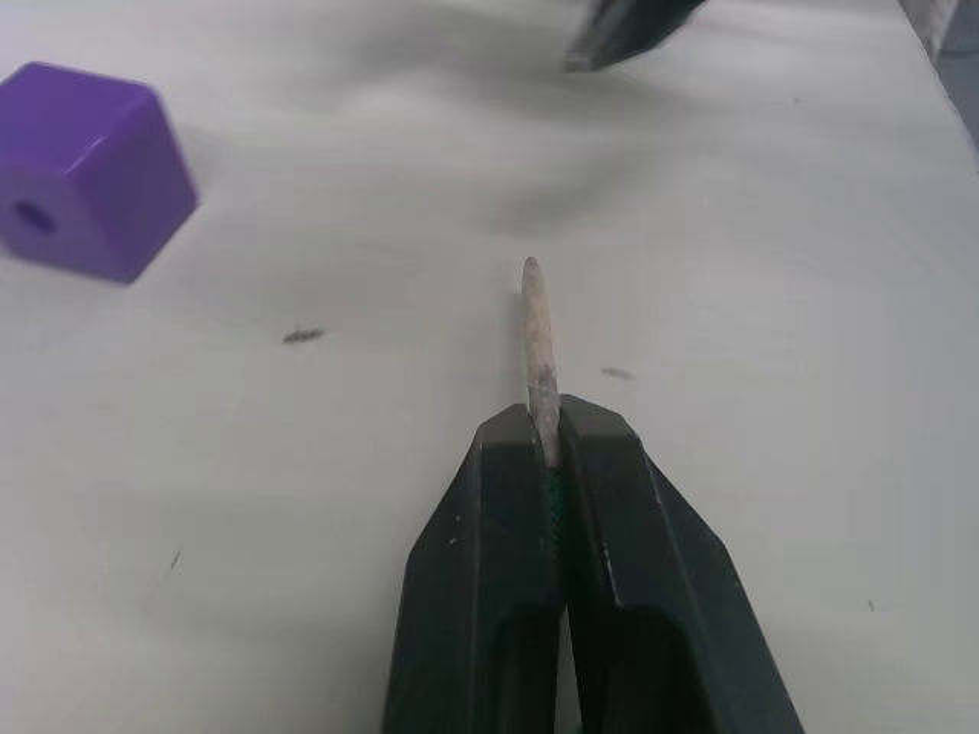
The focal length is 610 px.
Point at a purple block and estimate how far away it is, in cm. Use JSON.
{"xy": [97, 190], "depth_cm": 11.5}
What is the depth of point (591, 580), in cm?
6.3
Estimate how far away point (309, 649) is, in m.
0.089
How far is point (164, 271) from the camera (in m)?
0.135
